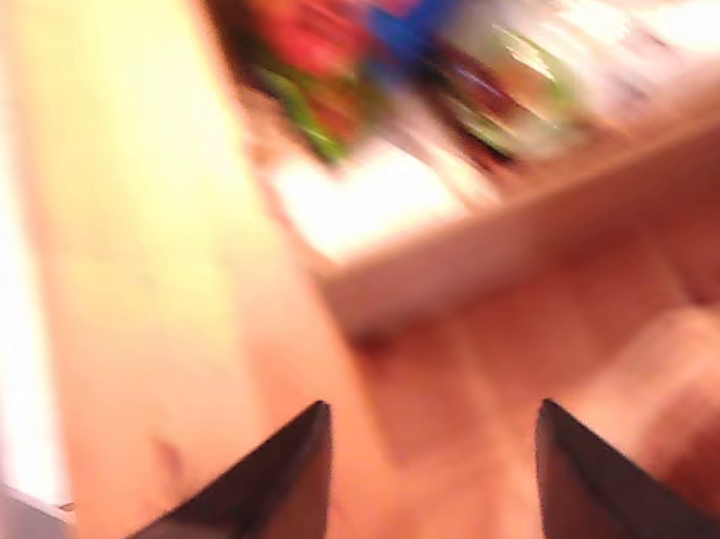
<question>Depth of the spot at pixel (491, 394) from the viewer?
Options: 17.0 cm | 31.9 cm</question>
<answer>31.9 cm</answer>
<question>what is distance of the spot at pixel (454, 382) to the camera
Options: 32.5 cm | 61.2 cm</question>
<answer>32.5 cm</answer>
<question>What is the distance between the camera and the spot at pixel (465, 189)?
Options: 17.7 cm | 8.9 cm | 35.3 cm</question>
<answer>35.3 cm</answer>
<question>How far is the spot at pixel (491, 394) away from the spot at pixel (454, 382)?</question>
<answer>1.6 cm</answer>
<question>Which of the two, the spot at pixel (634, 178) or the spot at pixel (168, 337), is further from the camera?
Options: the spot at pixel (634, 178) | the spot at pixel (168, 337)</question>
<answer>the spot at pixel (168, 337)</answer>
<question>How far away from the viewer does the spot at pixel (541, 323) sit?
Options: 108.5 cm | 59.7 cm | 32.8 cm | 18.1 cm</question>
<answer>32.8 cm</answer>
